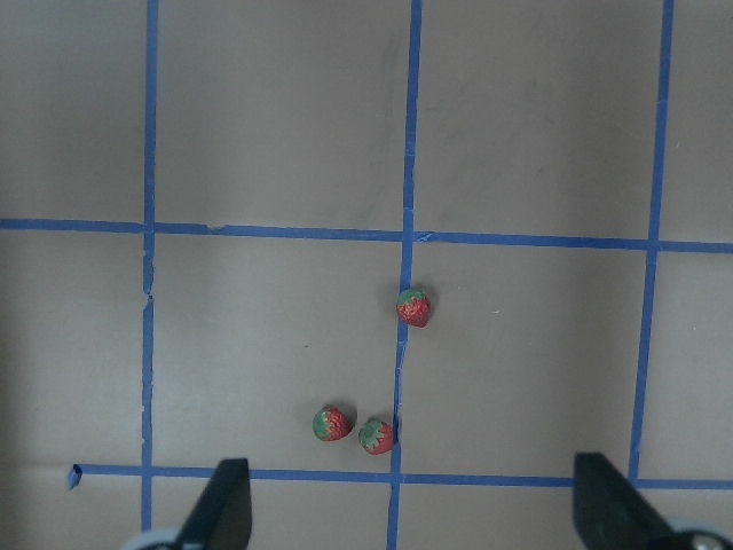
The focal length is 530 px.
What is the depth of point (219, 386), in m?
0.510
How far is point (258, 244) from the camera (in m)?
0.500
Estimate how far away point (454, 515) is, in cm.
52.4
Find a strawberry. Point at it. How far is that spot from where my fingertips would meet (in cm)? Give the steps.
Where the fingertips would meet: pixel (408, 468), depth ≈ 16.0 cm
Strawberry: pixel (414, 304), depth ≈ 48.0 cm
Forward = object depth - fingertip depth = 48.0 - 16.0 = 32.0 cm
Right of the fingertips ≈ 2.9 cm
Down from the fingertips ≈ -3.3 cm
Total distance = √(forward² + right² + down²) = √(32.0² + 2.9² + (-3.3)²) = 32.3 cm
